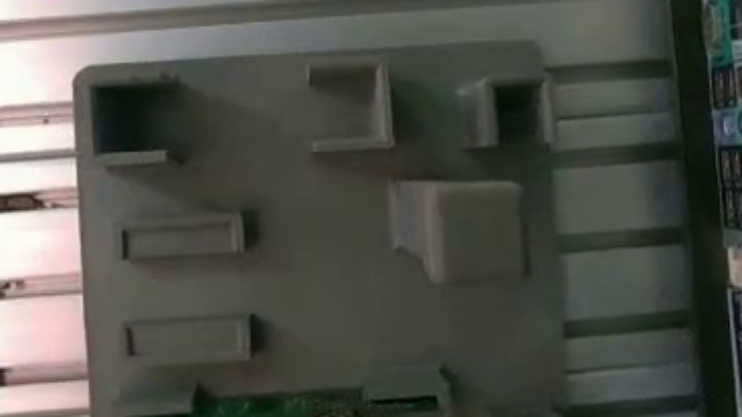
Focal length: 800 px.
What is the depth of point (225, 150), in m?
0.366
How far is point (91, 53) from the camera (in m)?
0.373
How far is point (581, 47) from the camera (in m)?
0.379
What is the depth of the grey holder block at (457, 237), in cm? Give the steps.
Actual size ≈ 2.9 cm
Edges: (457, 183), (457, 284)
Apparent size = 284 - 183 = 101 px
Distance = focal length × actual size / apparent size = 800 × 2.9 / 101 = 23.0 cm
